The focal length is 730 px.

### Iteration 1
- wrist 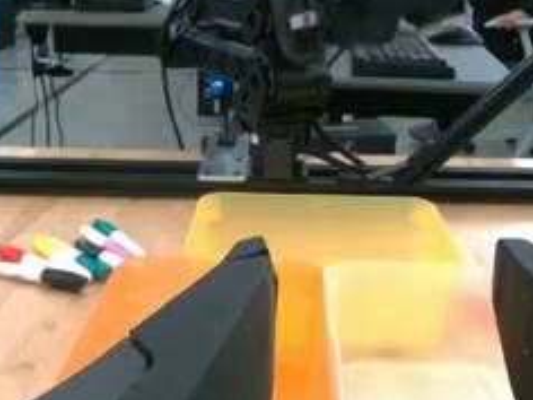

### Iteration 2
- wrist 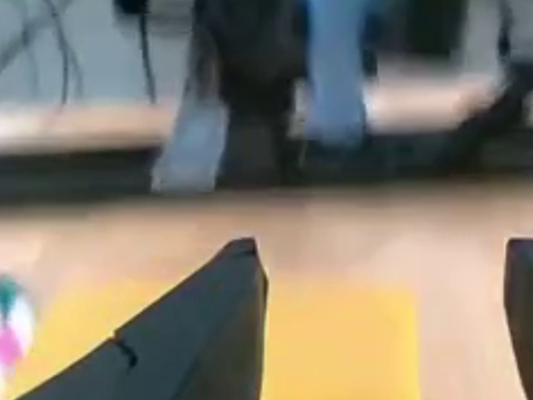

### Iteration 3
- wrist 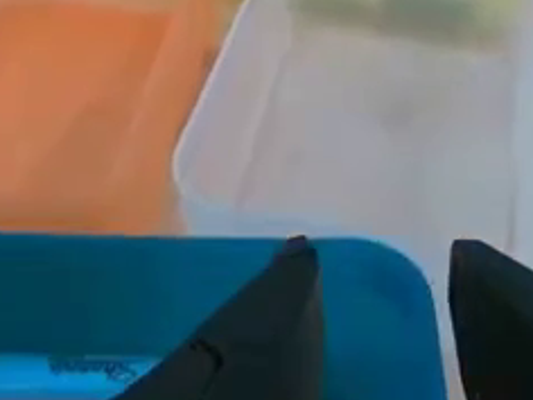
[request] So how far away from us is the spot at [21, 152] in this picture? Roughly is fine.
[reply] Approximately 307 millimetres
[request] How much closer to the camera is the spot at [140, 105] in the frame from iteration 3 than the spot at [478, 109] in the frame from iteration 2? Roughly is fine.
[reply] 199 millimetres
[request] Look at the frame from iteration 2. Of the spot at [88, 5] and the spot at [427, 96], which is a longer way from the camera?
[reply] The spot at [88, 5]
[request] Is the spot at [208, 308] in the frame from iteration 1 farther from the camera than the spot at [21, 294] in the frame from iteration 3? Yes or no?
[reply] No
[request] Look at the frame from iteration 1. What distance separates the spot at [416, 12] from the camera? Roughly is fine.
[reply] Approximately 578 millimetres
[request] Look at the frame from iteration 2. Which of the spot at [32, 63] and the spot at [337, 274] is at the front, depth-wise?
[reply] The spot at [337, 274]
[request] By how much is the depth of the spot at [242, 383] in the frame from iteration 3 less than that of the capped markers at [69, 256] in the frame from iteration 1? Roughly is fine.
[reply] 556 millimetres
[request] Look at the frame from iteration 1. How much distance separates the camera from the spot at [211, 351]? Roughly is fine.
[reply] Approximately 72 millimetres
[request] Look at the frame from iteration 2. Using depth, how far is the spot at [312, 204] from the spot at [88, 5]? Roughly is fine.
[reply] Approximately 3116 millimetres
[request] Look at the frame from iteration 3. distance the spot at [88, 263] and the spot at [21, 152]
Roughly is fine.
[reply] Approximately 119 millimetres
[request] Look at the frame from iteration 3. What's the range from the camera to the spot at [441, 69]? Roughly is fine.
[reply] Approximately 348 millimetres
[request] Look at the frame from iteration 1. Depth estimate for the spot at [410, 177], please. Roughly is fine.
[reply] Approximately 785 millimetres
